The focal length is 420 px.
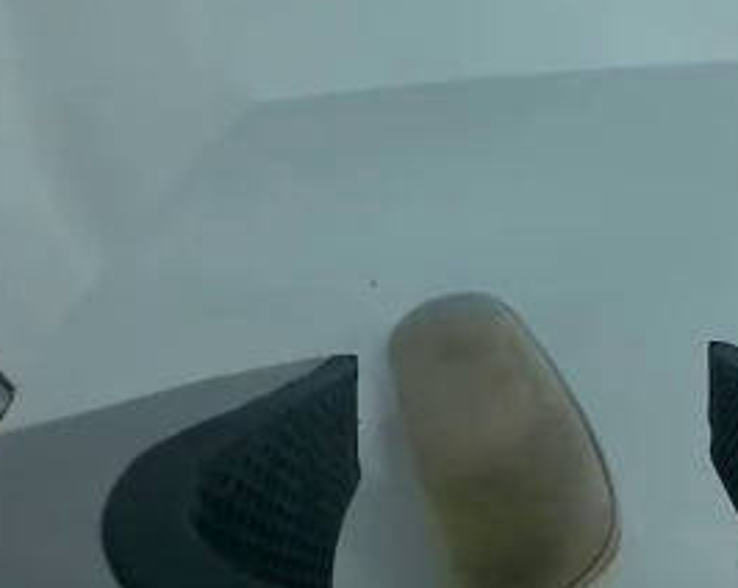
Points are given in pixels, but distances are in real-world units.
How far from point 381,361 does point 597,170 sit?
0.969 ft

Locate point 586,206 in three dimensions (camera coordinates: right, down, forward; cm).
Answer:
(19.7, -7.3, 34.7)

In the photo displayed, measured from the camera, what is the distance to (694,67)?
534 mm

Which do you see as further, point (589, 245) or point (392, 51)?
point (392, 51)

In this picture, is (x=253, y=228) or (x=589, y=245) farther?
(x=253, y=228)

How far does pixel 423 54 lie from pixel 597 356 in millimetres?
598

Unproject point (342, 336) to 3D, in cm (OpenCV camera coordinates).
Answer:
(-1.8, 2.9, 31.0)

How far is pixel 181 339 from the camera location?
0.341 m

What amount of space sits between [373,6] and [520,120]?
1.077 ft

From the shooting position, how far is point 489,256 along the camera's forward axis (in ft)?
1.093

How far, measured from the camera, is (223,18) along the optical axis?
63.9cm

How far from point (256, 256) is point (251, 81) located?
1.550 feet

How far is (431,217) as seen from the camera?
0.387 meters

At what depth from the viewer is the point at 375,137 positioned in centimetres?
53.8

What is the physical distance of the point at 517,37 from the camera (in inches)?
23.20

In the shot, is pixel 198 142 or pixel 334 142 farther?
pixel 198 142

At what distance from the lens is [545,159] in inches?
16.41

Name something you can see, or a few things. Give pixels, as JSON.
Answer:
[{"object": "case", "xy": [500, 450]}]
